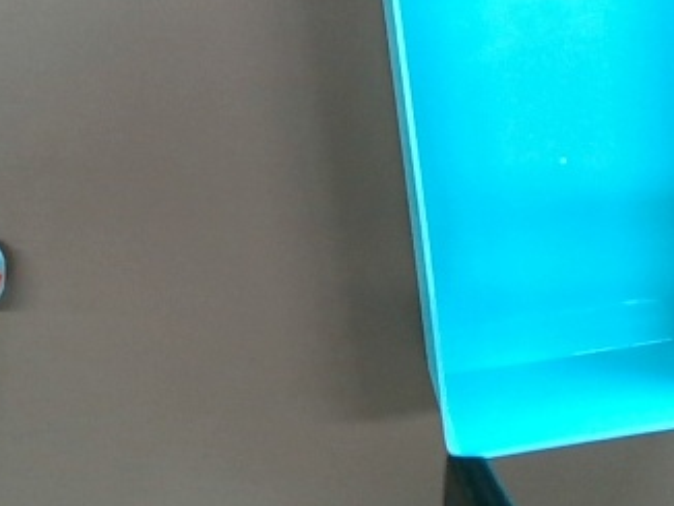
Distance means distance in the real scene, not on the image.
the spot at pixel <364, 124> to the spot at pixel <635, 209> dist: 8.2 in
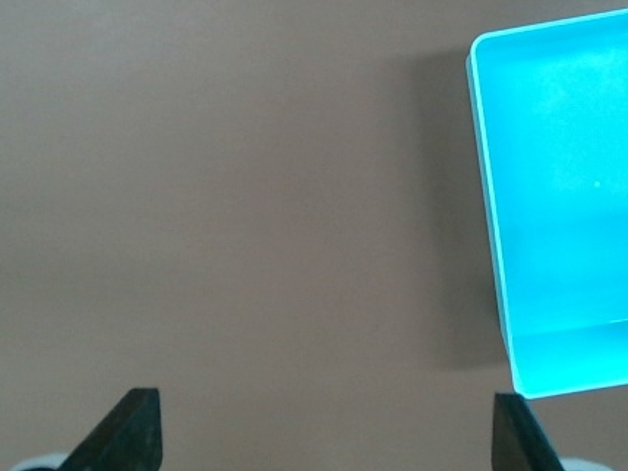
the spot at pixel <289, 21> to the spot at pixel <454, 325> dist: 13.8 in
